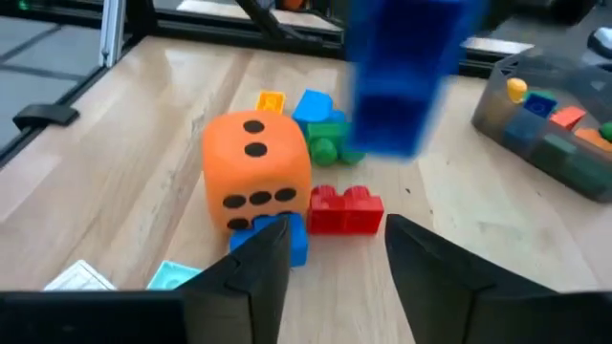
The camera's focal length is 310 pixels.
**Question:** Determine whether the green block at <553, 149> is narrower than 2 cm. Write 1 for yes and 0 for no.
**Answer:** 0

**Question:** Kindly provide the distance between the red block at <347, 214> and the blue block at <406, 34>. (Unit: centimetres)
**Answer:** 17.6 cm

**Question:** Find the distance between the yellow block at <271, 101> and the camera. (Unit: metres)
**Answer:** 0.376 m

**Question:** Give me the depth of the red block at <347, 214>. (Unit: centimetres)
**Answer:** 26.4 cm

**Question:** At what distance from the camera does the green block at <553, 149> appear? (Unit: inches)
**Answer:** 13.7 in

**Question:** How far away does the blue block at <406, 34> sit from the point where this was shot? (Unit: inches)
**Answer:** 4.3 in

